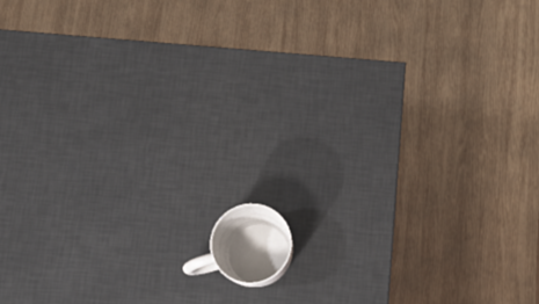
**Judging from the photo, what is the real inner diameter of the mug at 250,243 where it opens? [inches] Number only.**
2.9

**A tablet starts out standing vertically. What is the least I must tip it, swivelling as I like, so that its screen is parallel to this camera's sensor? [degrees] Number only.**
73

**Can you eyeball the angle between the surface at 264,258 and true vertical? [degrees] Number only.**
90

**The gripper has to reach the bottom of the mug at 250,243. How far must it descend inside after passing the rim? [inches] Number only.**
2.9

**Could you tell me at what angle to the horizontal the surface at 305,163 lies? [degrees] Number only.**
0

